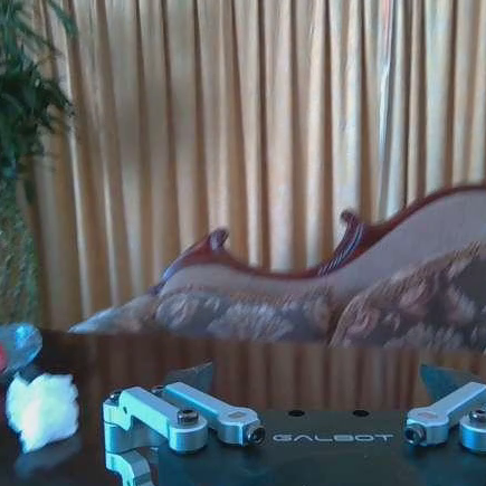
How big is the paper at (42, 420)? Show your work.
Actual size ~ 7.1 cm
Edges: (39, 376), (45, 445)
Size in pixels = sqrt((45 - 39)**2 + (445 - 376)**2) = 69 px
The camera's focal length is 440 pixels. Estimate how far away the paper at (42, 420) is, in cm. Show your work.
Distance from the camera = focal length * actual size / size in pixels = 440 * 7.1 / 69 = 45.3 cm
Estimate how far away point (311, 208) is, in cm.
238.4
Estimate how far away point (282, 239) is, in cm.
242.6
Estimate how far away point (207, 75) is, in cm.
235.7
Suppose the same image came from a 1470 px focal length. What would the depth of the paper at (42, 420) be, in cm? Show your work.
Distance from the camera = focal length * actual size / size in pixels = 1470 * 7.1 / 69 = 151.3 cm
